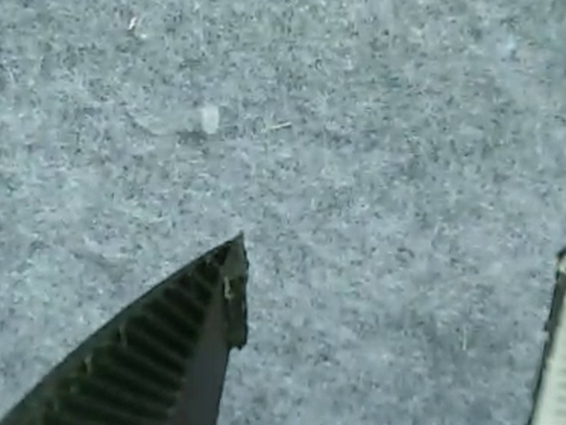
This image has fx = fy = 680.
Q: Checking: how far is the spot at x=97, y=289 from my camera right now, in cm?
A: Approximately 15.2 cm
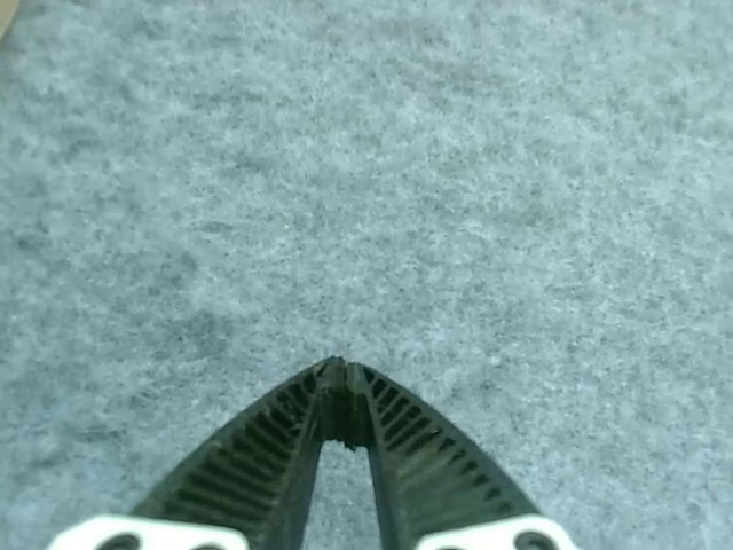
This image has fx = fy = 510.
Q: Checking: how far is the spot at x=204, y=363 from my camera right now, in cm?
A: Approximately 13.4 cm
